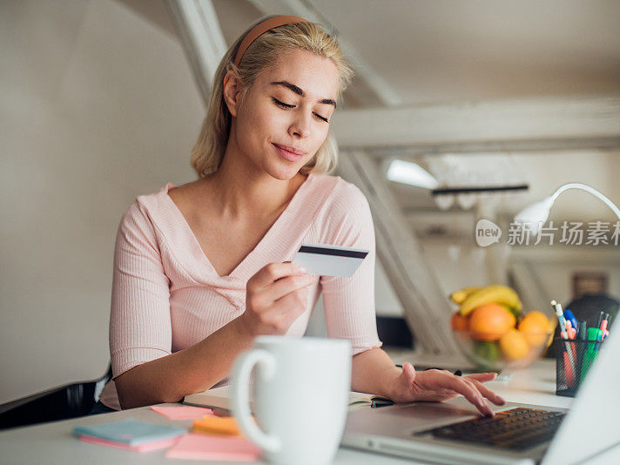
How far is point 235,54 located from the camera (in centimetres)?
137

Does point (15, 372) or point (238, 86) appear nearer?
point (238, 86)

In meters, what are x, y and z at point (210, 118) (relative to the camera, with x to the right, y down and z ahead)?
(-0.24, -0.27, 1.44)

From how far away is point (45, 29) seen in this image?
239 cm

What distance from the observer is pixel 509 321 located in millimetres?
1452

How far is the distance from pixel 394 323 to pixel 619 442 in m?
2.28

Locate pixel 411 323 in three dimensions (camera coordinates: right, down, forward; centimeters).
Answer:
(38, 34, 227)

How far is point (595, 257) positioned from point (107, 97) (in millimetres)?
5711

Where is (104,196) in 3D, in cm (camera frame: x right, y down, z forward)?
(-92, -16, 272)

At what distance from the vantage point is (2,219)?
2241mm

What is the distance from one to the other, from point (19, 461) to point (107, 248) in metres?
2.28

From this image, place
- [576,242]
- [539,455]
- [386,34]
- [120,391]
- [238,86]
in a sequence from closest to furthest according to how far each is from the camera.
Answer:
1. [539,455]
2. [120,391]
3. [238,86]
4. [576,242]
5. [386,34]

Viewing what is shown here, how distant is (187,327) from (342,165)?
1.18 meters

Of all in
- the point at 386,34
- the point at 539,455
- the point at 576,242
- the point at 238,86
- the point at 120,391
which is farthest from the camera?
the point at 386,34

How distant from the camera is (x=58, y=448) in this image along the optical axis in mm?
612

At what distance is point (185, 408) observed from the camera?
32.6 inches

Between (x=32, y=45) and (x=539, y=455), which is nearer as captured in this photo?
(x=539, y=455)

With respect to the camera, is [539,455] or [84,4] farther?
[84,4]

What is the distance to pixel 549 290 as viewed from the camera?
7.51m

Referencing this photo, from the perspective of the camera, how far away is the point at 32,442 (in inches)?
24.8

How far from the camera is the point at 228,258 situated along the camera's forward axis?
1268mm

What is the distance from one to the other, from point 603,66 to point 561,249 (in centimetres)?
290

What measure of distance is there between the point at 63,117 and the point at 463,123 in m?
1.59
